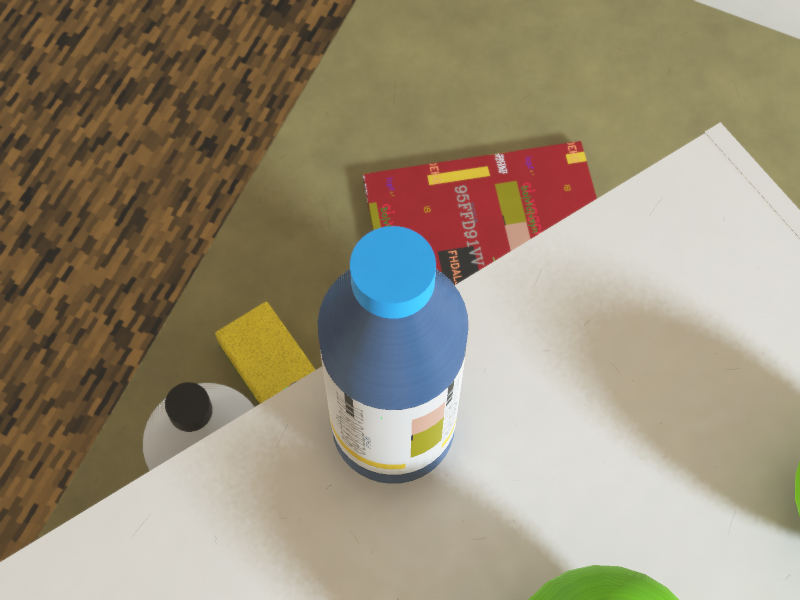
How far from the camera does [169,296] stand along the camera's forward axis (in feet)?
6.45

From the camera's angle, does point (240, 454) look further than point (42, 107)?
No

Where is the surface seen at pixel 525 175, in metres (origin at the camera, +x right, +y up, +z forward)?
(0.125, 0.124, 1.254)

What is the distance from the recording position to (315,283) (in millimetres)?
1222

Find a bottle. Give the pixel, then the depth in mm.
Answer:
(393, 357), 460 mm

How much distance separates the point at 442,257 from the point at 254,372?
215 mm

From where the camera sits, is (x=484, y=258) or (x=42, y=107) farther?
(x=42, y=107)

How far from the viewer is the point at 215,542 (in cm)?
57.0

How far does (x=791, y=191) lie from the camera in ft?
4.16

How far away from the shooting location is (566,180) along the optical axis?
125.2 cm

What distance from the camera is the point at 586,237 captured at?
2.084 ft

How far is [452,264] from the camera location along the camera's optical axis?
121.3 centimetres

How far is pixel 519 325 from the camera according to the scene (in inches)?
24.22

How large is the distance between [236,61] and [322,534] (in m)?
1.68

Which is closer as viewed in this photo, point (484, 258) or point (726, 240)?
point (726, 240)

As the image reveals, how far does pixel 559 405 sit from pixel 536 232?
0.64 meters

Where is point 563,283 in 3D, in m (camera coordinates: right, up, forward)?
(0.081, 0.008, 0.625)

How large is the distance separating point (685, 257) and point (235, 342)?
24.08 inches
